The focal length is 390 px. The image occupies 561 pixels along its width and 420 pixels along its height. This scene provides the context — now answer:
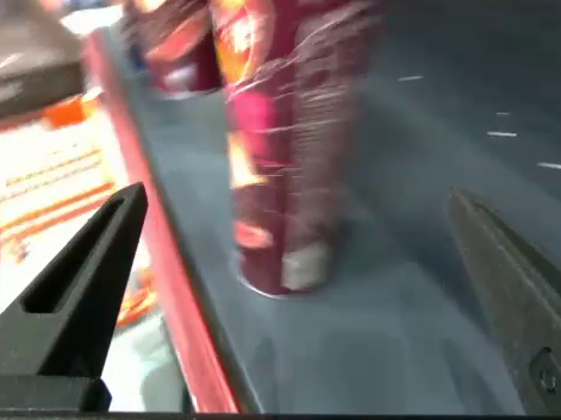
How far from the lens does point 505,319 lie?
9.5cm

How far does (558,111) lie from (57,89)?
71.7 cm

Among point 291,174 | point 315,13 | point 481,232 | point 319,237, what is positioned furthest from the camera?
point 319,237

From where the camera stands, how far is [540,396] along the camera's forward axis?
8.2cm

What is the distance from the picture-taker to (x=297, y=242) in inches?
8.69

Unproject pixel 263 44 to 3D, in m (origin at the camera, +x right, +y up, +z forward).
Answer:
(-0.007, 0.064, 0.150)

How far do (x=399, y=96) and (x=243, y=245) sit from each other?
30.0 cm

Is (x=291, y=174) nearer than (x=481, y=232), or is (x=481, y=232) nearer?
(x=481, y=232)

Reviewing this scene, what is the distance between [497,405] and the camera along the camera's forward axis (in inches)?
8.37

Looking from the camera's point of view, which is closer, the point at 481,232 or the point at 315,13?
the point at 481,232

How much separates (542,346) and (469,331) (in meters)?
0.181

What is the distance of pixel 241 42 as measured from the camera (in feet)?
0.502

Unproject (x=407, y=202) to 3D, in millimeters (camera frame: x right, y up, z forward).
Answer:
(105, 6, 326)

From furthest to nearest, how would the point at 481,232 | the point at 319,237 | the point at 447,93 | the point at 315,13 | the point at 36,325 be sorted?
the point at 447,93 → the point at 319,237 → the point at 315,13 → the point at 481,232 → the point at 36,325

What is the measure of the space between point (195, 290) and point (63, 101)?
579mm

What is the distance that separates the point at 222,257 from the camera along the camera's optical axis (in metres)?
0.276

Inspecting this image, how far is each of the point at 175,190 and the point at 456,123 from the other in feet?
0.955

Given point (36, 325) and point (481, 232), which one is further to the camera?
point (481, 232)

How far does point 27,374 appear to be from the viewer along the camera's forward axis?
0.205 feet

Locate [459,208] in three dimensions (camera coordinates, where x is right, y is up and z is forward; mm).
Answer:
(53, 0, 116)

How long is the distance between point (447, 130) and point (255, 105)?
11.49 inches

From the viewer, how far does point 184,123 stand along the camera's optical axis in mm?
397

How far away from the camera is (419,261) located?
0.930ft
